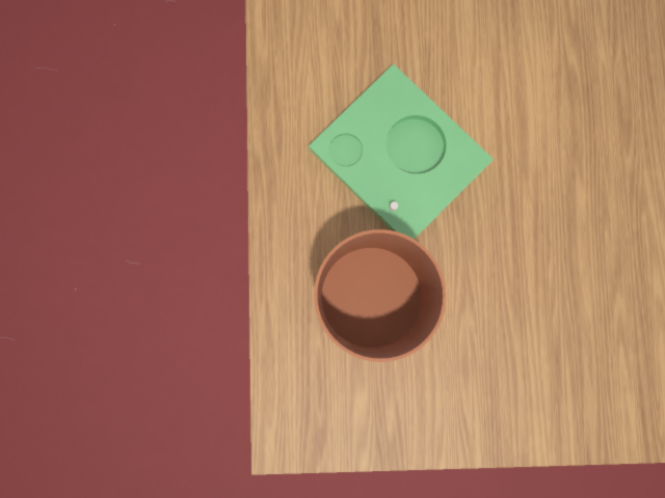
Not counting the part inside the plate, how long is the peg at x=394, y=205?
0.01 m

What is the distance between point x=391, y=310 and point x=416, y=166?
0.13 m

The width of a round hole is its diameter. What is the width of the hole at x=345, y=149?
0.03 m

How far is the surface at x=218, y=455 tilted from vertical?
90°

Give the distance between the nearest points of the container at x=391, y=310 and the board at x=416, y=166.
0.01 m

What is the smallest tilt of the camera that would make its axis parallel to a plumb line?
6°

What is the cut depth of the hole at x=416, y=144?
0.01 m

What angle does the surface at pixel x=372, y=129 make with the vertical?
90°

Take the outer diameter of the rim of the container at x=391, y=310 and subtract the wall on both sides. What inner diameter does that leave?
0.09 m

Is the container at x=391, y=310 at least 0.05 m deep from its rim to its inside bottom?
yes

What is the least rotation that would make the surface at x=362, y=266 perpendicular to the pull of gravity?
0°

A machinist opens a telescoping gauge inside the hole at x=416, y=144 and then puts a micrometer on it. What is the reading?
0.05 m

